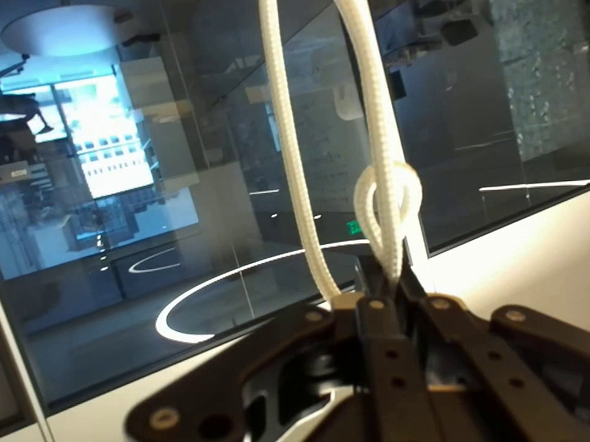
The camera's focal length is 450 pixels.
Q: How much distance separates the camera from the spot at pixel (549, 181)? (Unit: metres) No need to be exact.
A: about 3.4 m
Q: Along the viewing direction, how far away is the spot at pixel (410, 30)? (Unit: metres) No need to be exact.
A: about 3.1 m
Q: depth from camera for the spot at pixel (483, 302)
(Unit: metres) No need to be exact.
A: about 2.9 m
